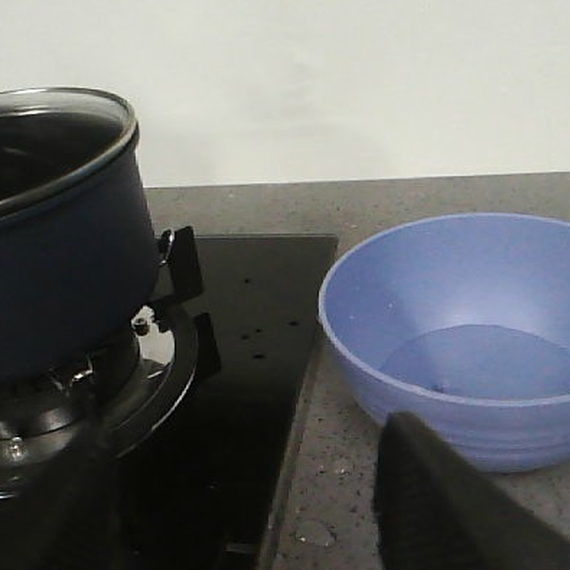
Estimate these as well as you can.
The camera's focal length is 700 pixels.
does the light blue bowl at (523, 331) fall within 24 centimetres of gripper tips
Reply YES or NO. NO
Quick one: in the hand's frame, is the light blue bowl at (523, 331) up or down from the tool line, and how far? down by 9.0 centimetres
